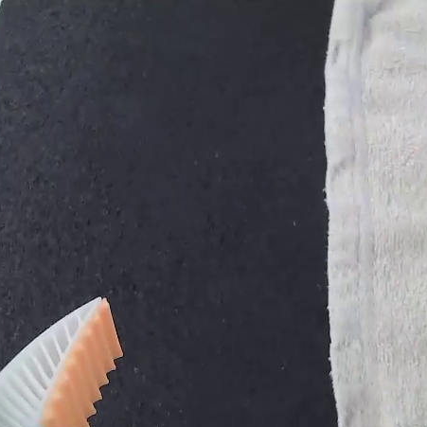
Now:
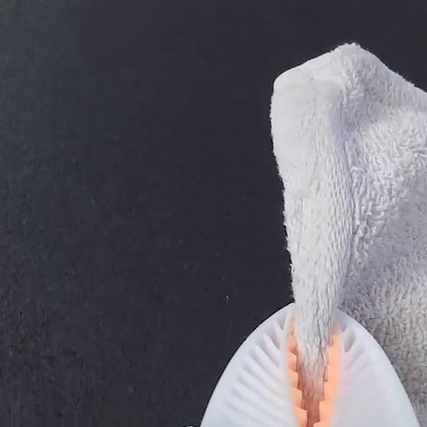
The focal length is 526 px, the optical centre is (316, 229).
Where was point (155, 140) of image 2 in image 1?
out of view
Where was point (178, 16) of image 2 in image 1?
out of view
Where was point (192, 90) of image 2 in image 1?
out of view
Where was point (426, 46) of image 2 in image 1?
out of view
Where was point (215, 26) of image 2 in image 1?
out of view
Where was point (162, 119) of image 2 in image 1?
out of view
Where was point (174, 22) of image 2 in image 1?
out of view
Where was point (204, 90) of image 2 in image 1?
out of view
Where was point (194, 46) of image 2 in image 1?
out of view
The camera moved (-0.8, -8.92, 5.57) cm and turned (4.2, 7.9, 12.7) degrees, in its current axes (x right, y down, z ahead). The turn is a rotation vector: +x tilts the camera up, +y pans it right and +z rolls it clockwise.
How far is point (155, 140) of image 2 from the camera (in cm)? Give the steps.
In image 1: out of view, so can't triangulate
Depth ≈ 23.1 cm
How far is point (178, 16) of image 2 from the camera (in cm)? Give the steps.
In image 1: out of view, so can't triangulate
Depth ≈ 27.2 cm
